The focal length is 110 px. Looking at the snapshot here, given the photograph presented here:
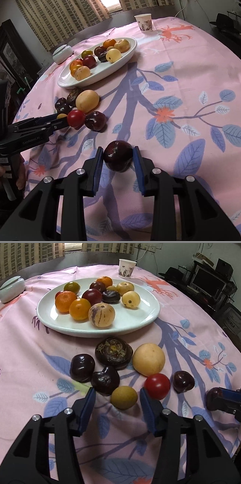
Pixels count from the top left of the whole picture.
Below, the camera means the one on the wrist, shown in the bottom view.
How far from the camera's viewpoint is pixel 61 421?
63 mm

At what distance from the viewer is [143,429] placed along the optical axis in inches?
4.22

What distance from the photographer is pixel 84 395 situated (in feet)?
0.380

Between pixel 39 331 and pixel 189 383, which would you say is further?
pixel 39 331

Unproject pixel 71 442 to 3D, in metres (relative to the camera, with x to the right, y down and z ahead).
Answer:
(-0.028, 0.046, 0.049)

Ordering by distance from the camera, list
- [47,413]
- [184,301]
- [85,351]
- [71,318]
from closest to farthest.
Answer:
1. [47,413]
2. [85,351]
3. [71,318]
4. [184,301]

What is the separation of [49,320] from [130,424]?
0.200 metres

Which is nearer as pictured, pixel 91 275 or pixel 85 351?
pixel 85 351

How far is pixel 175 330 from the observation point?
8.27 inches

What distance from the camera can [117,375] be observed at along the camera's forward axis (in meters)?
0.127

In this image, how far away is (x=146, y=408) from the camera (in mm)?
91

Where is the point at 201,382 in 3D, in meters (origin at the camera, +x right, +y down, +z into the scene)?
(0.136, 0.033, 0.154)

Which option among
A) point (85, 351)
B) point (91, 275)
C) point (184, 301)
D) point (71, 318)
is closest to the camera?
point (85, 351)

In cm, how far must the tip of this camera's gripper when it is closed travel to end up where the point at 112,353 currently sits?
4.4

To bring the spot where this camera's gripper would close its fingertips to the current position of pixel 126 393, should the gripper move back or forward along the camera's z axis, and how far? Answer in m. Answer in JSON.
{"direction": "back", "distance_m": 0.021}

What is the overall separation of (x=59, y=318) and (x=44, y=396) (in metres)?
0.140

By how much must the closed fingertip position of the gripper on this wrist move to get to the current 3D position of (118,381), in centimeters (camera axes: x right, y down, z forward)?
(0.1, -1.2, -0.7)

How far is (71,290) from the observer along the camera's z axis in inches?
8.25

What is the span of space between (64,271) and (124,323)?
1.725 ft

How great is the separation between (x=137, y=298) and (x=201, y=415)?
0.788 ft

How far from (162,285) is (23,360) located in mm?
497

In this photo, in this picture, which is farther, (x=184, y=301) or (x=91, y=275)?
(x=91, y=275)

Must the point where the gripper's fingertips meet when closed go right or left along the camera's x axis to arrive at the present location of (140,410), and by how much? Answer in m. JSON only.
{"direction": "right", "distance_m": 0.027}

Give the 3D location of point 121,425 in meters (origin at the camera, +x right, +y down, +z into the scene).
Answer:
(0.001, 0.065, 0.107)

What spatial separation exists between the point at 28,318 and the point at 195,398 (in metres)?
0.357

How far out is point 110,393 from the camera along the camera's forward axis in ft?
0.393

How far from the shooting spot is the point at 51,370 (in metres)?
0.124
